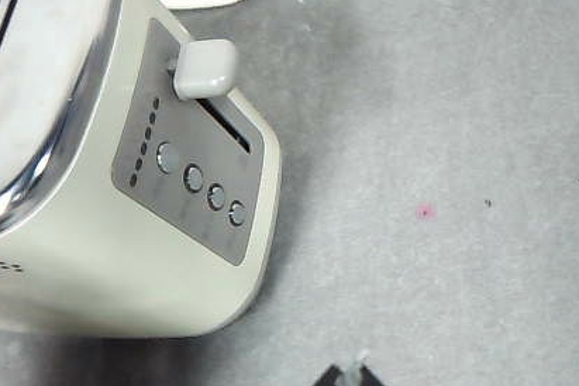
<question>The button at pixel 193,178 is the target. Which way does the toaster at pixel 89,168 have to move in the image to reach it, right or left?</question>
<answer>Right</answer>
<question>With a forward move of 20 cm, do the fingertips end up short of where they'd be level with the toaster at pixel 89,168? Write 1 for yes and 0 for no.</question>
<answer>0</answer>
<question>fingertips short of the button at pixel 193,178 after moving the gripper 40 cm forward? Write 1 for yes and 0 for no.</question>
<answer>0</answer>
